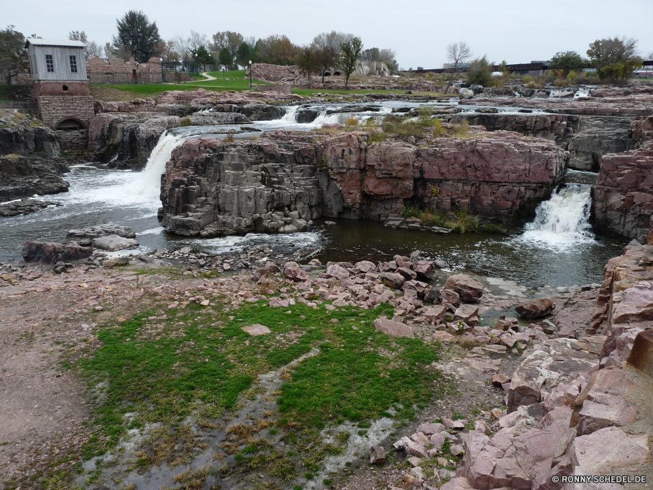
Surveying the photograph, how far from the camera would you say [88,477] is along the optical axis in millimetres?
7055

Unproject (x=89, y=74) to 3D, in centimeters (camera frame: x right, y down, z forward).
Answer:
(-2714, -1950, 4938)

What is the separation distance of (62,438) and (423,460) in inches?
254

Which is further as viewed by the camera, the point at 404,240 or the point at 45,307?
the point at 404,240

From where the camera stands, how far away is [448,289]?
14.5 m

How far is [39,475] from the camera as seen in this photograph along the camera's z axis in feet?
23.2

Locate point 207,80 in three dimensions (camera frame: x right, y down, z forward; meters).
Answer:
(-17.03, -23.69, 61.88)

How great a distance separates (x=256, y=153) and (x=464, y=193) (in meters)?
11.6

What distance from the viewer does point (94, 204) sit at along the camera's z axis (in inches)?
1018

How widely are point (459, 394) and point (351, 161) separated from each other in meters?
16.9

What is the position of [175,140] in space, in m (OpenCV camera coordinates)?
(-9.78, -6.76, 27.97)

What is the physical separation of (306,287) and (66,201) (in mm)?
19919

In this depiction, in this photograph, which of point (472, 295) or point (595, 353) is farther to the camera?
point (472, 295)

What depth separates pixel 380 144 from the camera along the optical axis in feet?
77.7

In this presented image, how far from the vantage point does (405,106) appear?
3569cm

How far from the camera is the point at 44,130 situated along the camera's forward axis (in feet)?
114

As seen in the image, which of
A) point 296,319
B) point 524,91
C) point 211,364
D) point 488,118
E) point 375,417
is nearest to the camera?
point 375,417

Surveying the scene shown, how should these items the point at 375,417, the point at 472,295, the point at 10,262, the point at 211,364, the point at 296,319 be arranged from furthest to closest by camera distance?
the point at 10,262, the point at 472,295, the point at 296,319, the point at 211,364, the point at 375,417

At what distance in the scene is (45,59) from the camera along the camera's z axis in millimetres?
38656

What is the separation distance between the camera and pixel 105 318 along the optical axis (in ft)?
39.5

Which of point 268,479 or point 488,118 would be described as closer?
point 268,479

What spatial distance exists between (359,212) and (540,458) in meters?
20.0

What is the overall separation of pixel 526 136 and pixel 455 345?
17.7 metres
